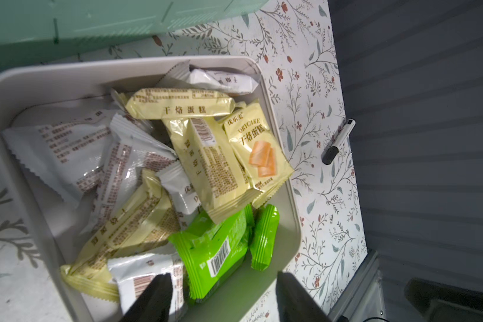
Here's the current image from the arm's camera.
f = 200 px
[INFO] lateral gap from the fingertips to the storage box at (69, 85): 8.7 cm to the left.
[INFO] the storage box at (69, 85) depth along approach from the gripper tips: 6.0 cm.
[INFO] gripper-frame up/down to the storage box at (69, 85): 7.8 cm up.
